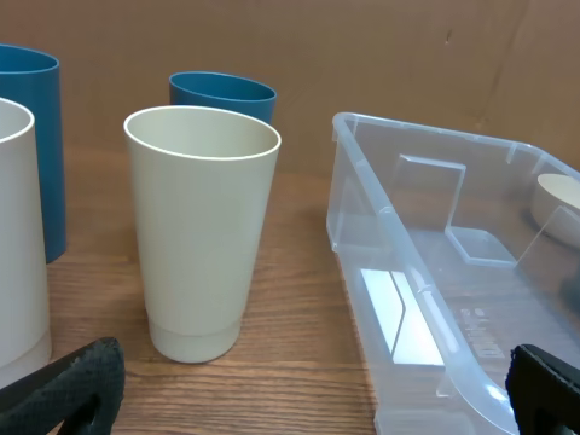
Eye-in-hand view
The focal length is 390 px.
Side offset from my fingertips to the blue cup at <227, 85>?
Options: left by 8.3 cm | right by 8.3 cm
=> left by 8.3 cm
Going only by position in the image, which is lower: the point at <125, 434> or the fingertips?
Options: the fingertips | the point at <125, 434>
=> the point at <125, 434>
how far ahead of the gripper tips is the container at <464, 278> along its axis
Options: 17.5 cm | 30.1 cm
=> 30.1 cm
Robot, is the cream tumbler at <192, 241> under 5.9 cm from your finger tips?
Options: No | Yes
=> No
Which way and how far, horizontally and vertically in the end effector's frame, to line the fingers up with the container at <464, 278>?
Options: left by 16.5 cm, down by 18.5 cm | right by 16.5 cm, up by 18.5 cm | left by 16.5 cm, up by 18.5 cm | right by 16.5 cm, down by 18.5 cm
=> right by 16.5 cm, down by 18.5 cm
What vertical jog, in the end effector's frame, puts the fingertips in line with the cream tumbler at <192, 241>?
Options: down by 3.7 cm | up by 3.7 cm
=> down by 3.7 cm
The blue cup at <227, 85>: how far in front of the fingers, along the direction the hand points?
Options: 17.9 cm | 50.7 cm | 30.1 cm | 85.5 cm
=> 30.1 cm
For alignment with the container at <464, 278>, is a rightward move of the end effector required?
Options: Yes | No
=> Yes
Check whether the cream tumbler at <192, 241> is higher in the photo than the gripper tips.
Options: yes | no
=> yes
